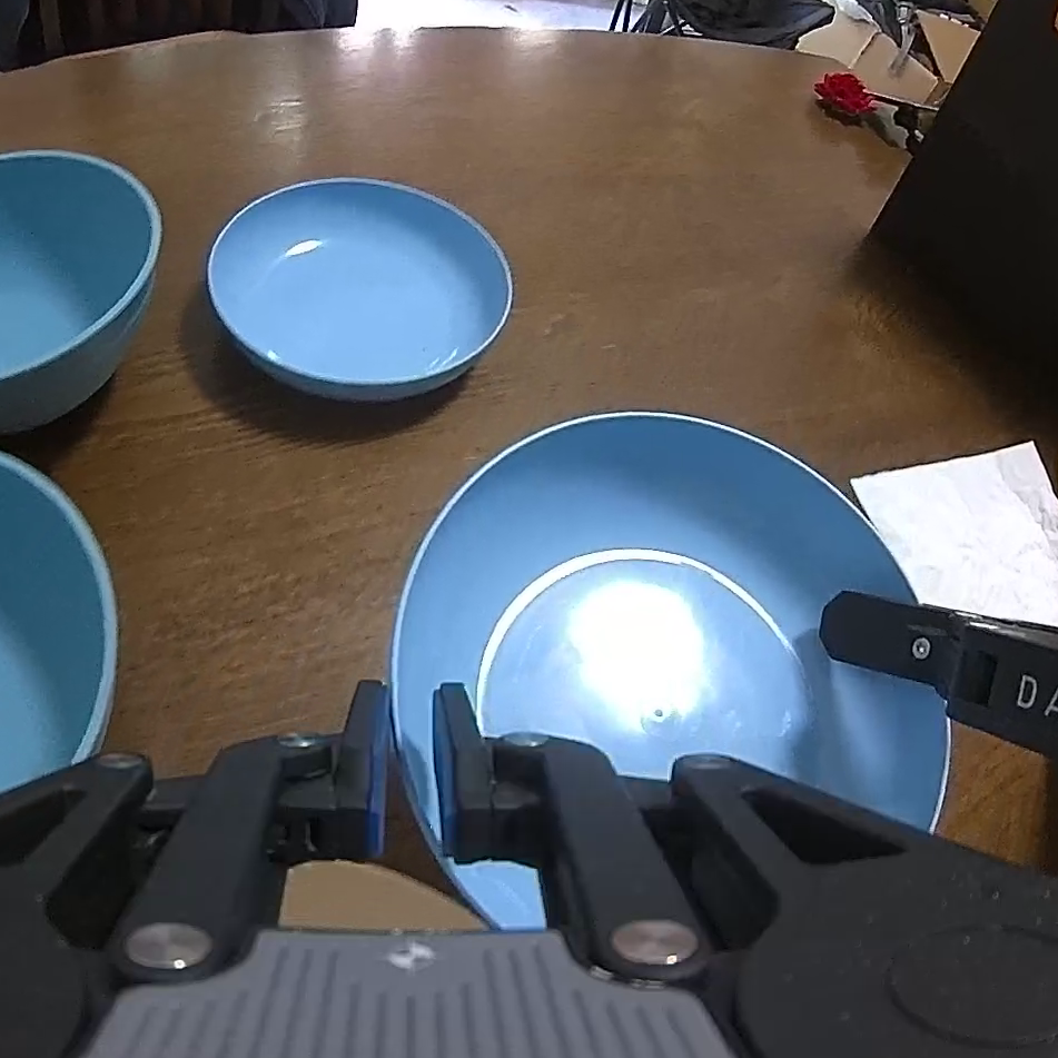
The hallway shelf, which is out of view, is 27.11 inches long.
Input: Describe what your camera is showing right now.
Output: My gripper is over the edge of a large blue bowl on a wooden table, with other blue dishes to the left, a white piece of paper to the right and a red flower near the far edge.
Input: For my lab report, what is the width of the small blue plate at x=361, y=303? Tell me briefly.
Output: Looks like 0.146 metres.
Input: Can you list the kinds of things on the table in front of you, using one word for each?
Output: Bowls, paper, flower
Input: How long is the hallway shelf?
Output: 27.11 inches
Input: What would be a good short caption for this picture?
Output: Gripper above tableware on a table
